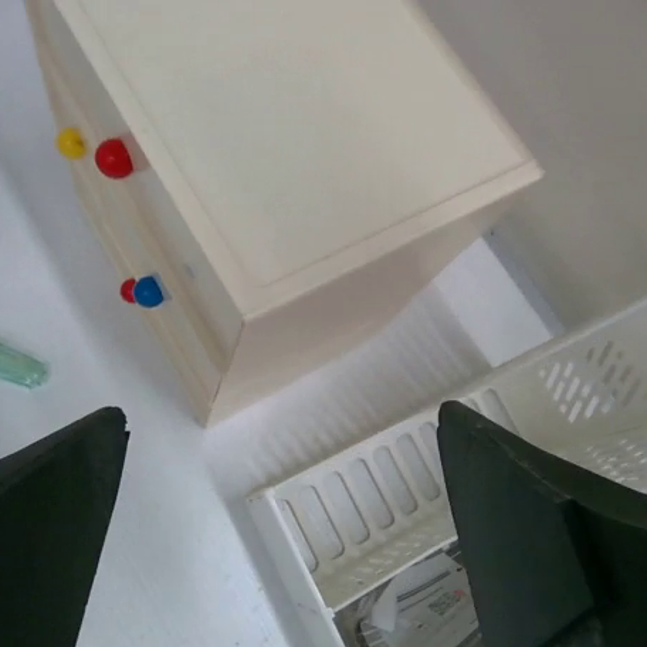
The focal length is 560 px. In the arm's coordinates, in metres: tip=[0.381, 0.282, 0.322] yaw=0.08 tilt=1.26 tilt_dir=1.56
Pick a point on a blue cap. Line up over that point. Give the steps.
Blue cap: at (148, 291)
Spot straight below the gripper: (197, 514)
Offset right in the image: about -0.045 m
Offset up in the image: about 0.116 m
Image right, in the arm's axes = (cos(yaw), sin(yaw)) = (cos(0.08), sin(0.08)) = (0.997, 0.080)
Image up, in the arm's axes = (-sin(yaw), cos(yaw)) = (-0.080, 0.997)
Move = offset right * image right + offset up * image up = -0.045 * (0.997, 0.080) + 0.116 * (-0.080, 0.997) = (-0.054, 0.112) m
Goal = tip + move = (0.381, 0.282) + (-0.054, 0.112) = (0.327, 0.394) m
Distance to move = sqrt((-0.054)^2 + 0.112^2) = 0.124 m
Already lined up (within 0.02 m)? 0.124 >= 0.02, so no
